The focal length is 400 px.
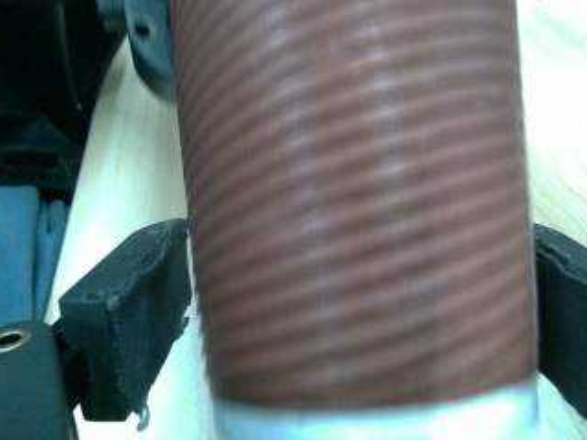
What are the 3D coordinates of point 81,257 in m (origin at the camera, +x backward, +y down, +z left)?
(-0.241, 0.022, 0.126)

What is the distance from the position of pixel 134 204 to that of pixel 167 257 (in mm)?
198

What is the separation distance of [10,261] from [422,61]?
25.0cm

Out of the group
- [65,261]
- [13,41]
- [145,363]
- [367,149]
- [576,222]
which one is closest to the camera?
[367,149]

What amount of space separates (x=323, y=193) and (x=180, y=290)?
5.2 centimetres

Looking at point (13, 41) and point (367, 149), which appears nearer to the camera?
point (367, 149)

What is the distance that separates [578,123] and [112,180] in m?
0.313

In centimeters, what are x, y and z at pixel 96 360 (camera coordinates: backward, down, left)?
(-6.6, 2.3, 3.2)

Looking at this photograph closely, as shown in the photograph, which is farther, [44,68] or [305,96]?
[44,68]

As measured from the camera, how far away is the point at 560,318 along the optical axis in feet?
0.229

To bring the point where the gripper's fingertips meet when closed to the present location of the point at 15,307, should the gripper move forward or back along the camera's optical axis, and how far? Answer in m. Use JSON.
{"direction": "forward", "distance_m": 0.099}

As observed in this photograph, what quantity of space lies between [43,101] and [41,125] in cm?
2.1

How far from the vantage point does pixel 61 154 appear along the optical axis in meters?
0.338

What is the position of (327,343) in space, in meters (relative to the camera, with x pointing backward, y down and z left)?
(-0.051, 0.016, -0.004)

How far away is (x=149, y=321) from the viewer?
0.241 ft

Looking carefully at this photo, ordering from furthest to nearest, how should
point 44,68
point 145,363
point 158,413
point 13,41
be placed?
point 44,68
point 13,41
point 158,413
point 145,363

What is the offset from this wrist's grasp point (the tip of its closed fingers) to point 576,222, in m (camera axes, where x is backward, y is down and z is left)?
(-0.096, -0.007, -0.140)

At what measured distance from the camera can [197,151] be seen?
0.061 m

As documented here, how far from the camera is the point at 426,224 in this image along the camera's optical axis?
0.160ft

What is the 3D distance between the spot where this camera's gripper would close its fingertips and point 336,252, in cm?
6.3

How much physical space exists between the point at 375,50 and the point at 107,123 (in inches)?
12.61

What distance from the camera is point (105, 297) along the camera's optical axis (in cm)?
6.2

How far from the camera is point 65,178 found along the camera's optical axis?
12.55 inches

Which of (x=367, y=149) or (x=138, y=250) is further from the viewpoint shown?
(x=138, y=250)

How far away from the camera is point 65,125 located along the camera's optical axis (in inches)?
14.04

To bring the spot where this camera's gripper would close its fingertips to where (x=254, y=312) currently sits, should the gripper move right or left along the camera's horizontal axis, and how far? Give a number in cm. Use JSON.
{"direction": "left", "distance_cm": 1.8}

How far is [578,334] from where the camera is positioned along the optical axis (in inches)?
2.59
